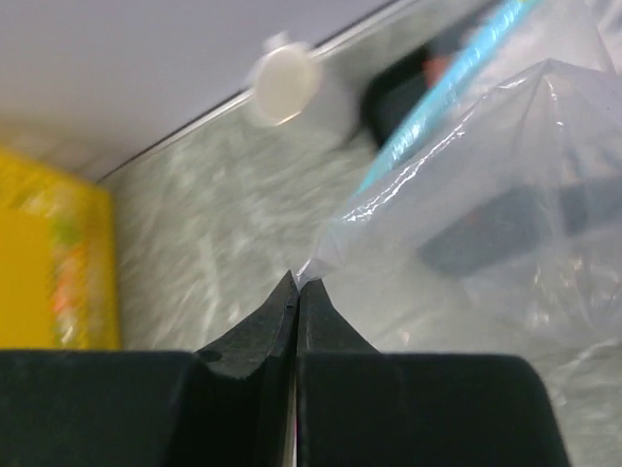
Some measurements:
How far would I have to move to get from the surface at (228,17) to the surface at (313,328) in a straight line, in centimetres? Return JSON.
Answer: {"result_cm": 47.3}
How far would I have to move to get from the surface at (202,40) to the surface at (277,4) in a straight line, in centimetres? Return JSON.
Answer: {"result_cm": 10.1}
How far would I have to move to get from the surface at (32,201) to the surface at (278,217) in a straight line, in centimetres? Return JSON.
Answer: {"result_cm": 35.9}
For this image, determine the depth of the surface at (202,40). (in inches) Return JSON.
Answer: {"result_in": 19.6}
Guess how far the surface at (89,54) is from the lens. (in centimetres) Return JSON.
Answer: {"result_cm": 48.3}
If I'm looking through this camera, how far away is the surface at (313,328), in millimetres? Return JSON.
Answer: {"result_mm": 92}
